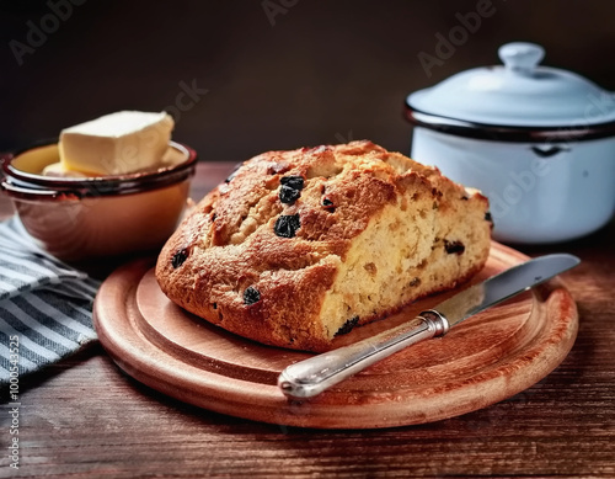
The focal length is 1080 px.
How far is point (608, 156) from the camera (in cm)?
73.1
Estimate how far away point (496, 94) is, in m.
0.731
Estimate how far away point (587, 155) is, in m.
0.722
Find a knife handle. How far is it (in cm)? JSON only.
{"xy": [357, 356], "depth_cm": 51.9}
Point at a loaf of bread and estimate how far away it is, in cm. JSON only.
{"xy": [321, 243], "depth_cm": 57.2}
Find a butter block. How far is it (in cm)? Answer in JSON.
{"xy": [116, 143], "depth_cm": 67.6}
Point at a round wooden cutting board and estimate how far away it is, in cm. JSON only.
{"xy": [359, 398], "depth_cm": 51.4}
